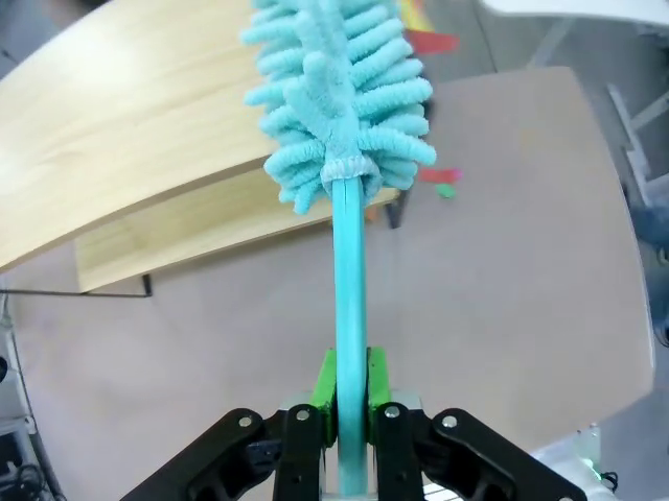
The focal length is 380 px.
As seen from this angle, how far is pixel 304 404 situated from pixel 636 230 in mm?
1810

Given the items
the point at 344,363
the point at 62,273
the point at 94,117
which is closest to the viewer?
the point at 344,363

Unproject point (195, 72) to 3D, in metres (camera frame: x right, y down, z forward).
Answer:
(-0.086, -0.119, 0.209)

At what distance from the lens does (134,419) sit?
546 millimetres

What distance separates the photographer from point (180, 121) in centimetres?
20.5

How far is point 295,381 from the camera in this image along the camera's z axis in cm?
52.3

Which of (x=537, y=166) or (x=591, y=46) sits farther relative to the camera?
(x=591, y=46)

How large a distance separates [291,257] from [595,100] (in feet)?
5.592

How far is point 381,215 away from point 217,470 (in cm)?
46.7

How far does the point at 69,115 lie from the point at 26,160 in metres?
0.056

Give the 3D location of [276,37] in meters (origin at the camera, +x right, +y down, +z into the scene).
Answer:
(-0.023, -0.092, 0.135)

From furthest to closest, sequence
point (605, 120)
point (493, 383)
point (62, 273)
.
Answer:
point (605, 120) → point (62, 273) → point (493, 383)

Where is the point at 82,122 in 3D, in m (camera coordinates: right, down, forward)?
(-0.181, -0.100, 0.219)

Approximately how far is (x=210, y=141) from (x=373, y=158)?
0.358 ft

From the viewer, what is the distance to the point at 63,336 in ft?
1.877

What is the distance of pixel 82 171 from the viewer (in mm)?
214

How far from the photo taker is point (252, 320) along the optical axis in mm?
537

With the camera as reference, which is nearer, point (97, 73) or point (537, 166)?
point (97, 73)

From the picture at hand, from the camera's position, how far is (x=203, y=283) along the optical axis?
1.803ft

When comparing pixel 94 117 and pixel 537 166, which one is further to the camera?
pixel 537 166

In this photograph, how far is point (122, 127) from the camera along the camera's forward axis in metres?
0.212

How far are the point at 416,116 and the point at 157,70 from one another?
18.4 cm

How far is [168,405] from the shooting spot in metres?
0.541
